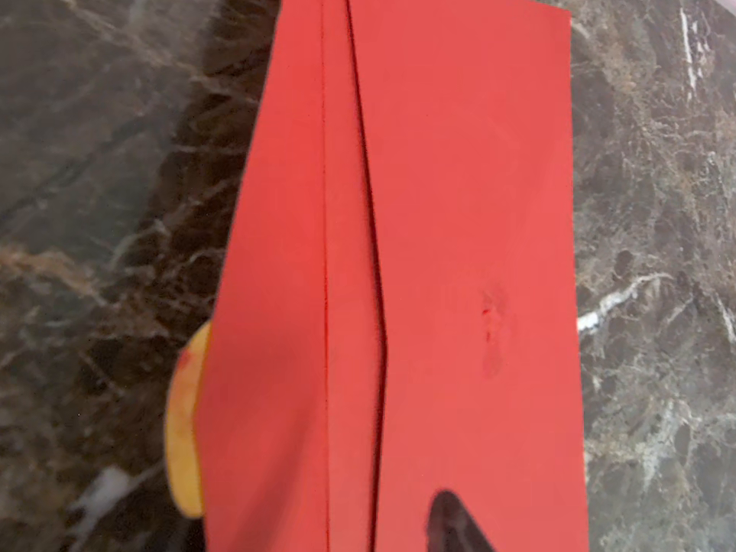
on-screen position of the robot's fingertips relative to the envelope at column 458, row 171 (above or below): Below
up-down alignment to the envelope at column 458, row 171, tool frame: 4 cm up
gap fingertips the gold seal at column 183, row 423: 3 cm
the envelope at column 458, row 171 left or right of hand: Right
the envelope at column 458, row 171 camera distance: 15 cm
